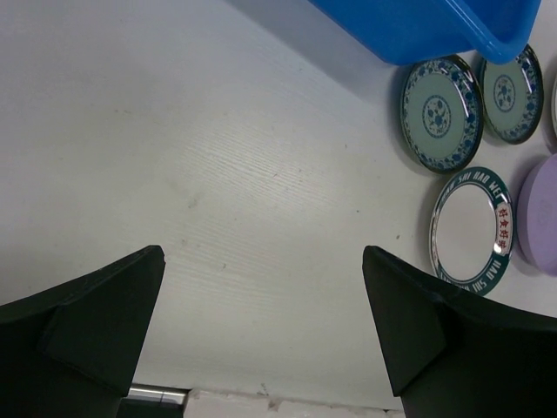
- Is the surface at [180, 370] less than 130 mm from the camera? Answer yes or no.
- No.
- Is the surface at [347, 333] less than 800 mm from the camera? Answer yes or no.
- Yes.
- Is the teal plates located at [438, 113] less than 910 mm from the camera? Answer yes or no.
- Yes.
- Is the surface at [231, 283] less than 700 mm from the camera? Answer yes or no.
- Yes.
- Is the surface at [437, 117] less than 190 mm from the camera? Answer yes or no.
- No.
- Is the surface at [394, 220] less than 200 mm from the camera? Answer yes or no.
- No.
